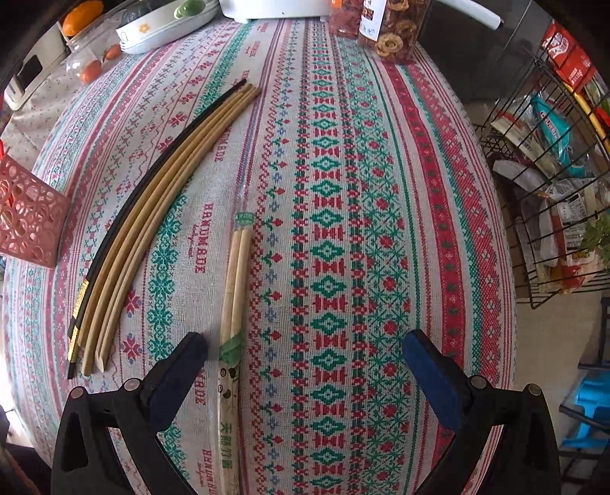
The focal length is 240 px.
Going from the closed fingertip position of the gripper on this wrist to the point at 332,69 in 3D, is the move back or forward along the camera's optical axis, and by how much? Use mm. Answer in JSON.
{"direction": "forward", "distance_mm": 20}

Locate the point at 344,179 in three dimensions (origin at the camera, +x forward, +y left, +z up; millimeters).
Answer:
(125, -21, 50)

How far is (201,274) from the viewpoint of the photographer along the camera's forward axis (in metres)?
0.115

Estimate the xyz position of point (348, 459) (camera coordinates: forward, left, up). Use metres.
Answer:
(0.090, -0.021, -0.099)

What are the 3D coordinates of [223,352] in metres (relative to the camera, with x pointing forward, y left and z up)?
(0.102, 0.040, -0.040)

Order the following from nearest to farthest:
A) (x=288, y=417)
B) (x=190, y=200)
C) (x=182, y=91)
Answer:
(x=288, y=417), (x=190, y=200), (x=182, y=91)

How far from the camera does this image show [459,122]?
0.453 ft

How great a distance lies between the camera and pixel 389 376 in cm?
10.3

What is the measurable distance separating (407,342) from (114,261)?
17.4 cm

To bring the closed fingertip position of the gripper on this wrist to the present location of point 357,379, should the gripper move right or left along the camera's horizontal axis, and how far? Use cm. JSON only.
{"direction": "right", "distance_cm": 2.4}

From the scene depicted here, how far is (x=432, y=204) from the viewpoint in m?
0.122

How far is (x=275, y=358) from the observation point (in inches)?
4.21

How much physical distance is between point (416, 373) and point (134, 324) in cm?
15.3

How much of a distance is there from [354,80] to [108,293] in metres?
0.241

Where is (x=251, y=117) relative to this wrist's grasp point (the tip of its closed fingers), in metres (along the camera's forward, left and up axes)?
(0.008, 0.040, 0.142)

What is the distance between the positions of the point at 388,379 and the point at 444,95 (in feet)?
0.784

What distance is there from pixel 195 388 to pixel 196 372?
2.0 cm

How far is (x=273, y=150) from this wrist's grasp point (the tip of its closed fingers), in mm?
111

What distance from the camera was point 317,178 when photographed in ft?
0.413

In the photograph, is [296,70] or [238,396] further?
[296,70]

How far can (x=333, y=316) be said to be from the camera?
11.1cm

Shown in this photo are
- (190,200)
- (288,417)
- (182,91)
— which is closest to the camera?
(288,417)

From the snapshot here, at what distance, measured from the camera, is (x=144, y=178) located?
0.124 meters

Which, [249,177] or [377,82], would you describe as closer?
[249,177]

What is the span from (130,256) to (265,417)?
0.391 ft

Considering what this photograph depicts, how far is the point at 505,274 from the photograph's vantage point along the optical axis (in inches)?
4.35
